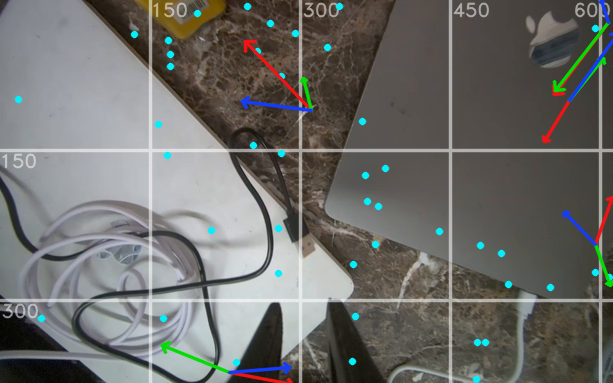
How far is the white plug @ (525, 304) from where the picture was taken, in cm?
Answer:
17.0 centimetres.
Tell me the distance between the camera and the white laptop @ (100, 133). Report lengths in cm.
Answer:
15.2 centimetres.
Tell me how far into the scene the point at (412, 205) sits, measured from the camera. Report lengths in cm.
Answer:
15.8 centimetres.
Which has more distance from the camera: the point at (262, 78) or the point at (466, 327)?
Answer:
The point at (466, 327).
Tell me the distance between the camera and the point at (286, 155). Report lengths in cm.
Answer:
16.6 centimetres.
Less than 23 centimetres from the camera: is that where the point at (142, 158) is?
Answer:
Yes.
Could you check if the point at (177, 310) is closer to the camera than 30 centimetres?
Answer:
Yes.
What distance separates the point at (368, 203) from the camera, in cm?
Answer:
15.8 centimetres.
